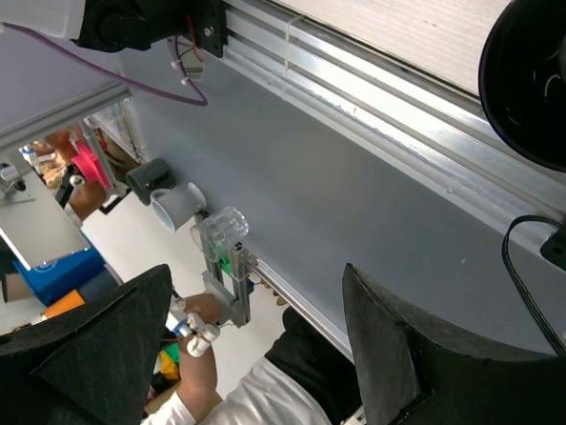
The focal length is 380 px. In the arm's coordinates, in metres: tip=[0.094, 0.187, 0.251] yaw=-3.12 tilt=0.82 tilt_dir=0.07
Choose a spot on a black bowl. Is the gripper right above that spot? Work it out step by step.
Black bowl: pixel (528, 76)
Spot straight below the gripper: (483, 93)
Offset right in the picture ≈ 0.013 m
Offset up in the picture ≈ 0.009 m
Picture right, in the arm's axes = (cos(yaw), sin(yaw)) = (cos(-3.12), sin(-3.12)) = (-1.000, -0.022)
Picture up, in the arm's axes = (-sin(yaw), cos(yaw)) = (0.022, -1.000)
Move = offset right × picture right + offset up × picture up = 0.013 × (-1.000, -0.022) + 0.009 × (0.022, -1.000) = (-0.013, -0.009) m
Target = tip + move = (0.094, 0.187) + (-0.013, -0.009) = (0.081, 0.178) m
Distance to move = √((-0.013)² + (-0.009)²) = 0.016 m
Lined up (within 0.02 m)? 0.016 < 0.02, so yes
